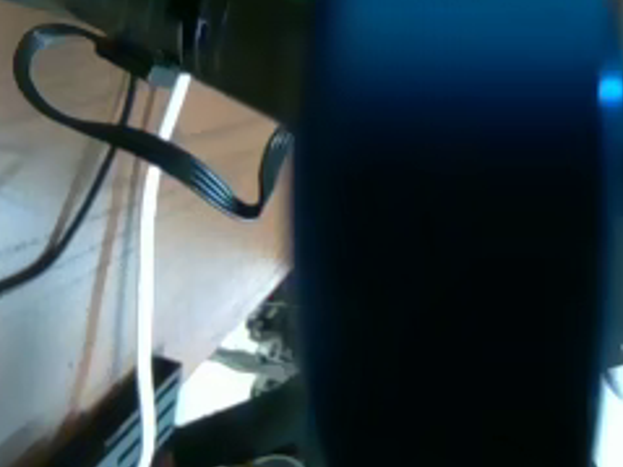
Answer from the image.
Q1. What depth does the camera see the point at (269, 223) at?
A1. 82 centimeters

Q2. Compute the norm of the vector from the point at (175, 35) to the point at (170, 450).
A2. 54 centimeters

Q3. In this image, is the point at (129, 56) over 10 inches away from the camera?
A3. No

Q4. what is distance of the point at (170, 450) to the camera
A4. 68 centimeters

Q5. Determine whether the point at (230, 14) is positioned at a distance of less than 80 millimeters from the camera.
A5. No

